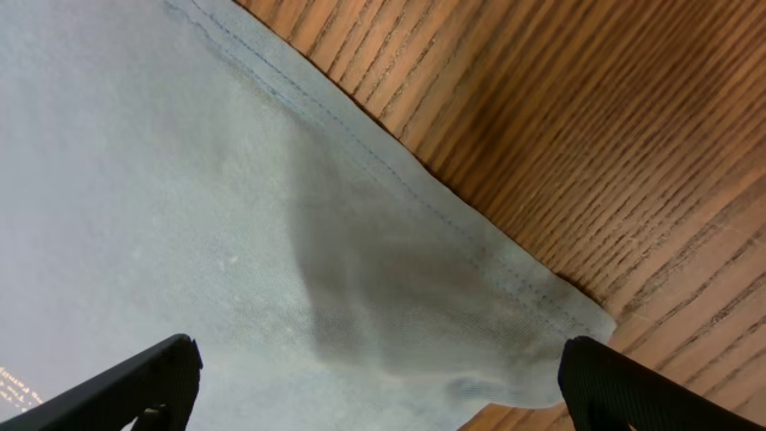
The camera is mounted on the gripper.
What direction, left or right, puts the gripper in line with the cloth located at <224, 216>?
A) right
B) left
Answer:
B
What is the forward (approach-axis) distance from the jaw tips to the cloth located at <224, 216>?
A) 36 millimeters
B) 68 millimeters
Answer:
B
